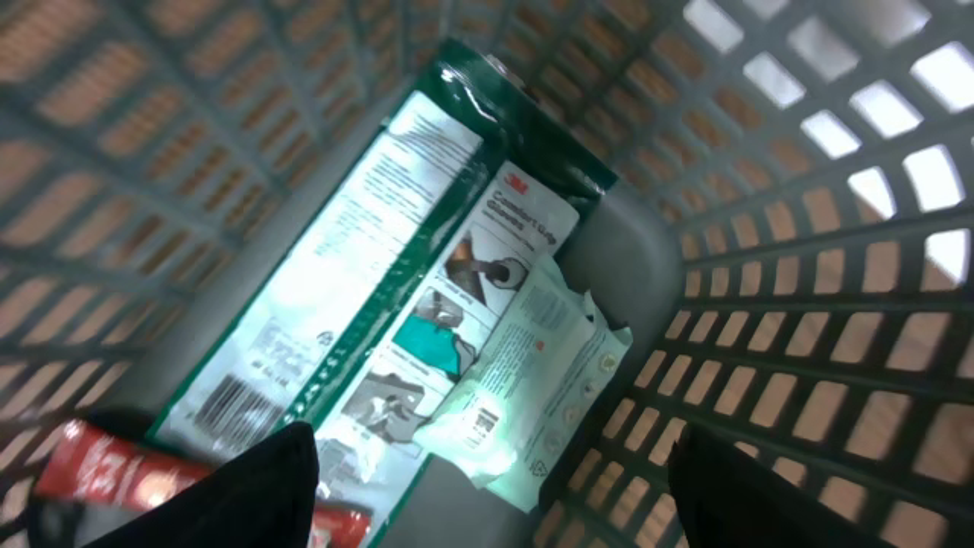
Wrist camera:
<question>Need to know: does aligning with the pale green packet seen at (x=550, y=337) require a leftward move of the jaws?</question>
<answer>no</answer>
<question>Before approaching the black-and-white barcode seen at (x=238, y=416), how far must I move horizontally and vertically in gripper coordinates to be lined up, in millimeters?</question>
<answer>left: 135 mm, down: 112 mm</answer>
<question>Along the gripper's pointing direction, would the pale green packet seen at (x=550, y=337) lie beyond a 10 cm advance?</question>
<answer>yes</answer>
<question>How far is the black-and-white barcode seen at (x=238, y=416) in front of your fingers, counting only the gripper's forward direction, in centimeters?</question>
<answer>13.2 cm</answer>
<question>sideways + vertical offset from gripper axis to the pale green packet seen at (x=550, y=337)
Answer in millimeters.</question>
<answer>right: 35 mm, down: 88 mm</answer>
